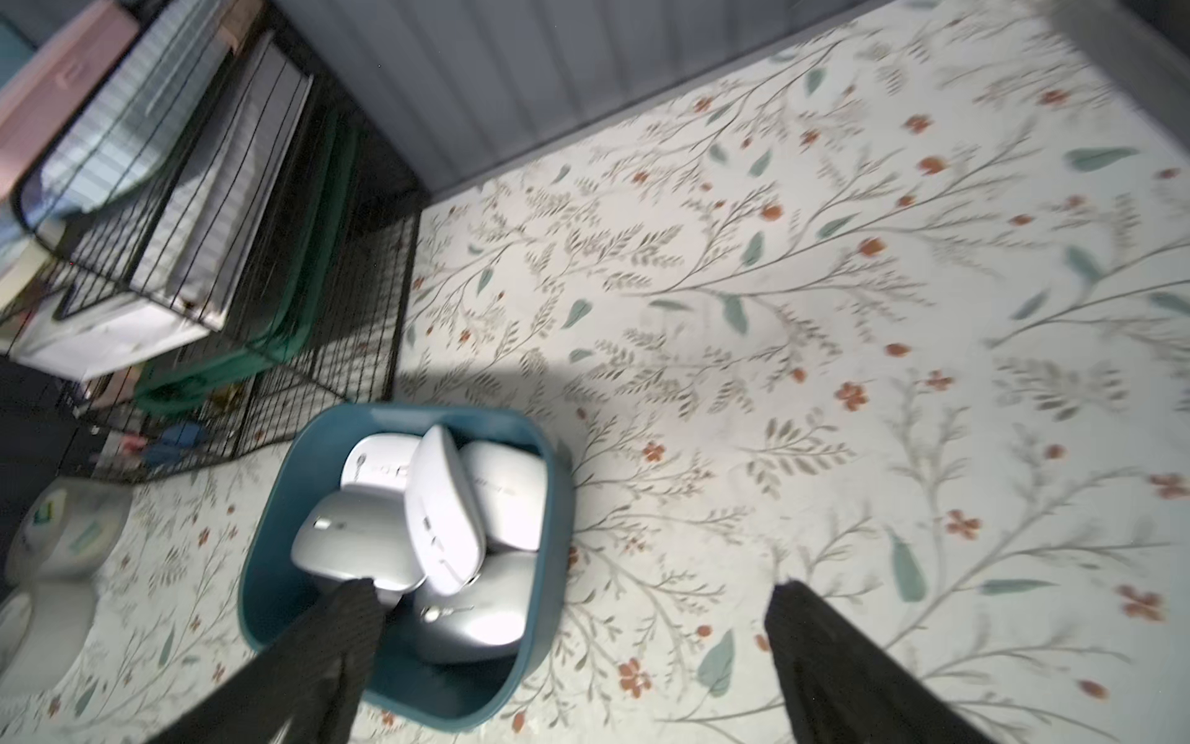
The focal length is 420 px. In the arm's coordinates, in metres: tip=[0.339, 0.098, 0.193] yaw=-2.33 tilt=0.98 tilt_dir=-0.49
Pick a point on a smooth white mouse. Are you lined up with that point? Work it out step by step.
Smooth white mouse: at (506, 471)
Where the gripper would land if lowered vertically: (694, 595)
Gap right in the image ≈ -0.124 m
Gap up in the image ≈ 0.074 m
Image right, in the arm's axes = (cos(yaw), sin(yaw)) = (cos(-2.33), sin(-2.33)) = (-0.688, -0.725)
Image up, in the arm's axes = (-sin(yaw), cos(yaw)) = (0.725, -0.688)
Move = gap right * image right + gap up * image up = -0.124 * (-0.688, -0.725) + 0.074 * (0.725, -0.688) = (0.139, 0.039) m
New position = tip + move = (0.339, 0.098) + (0.139, 0.039) = (0.478, 0.137) m
Distance to move = sqrt(0.139^2 + 0.039^2) = 0.144 m
Lined up (within 0.02 m)? 0.144 >= 0.02, so no
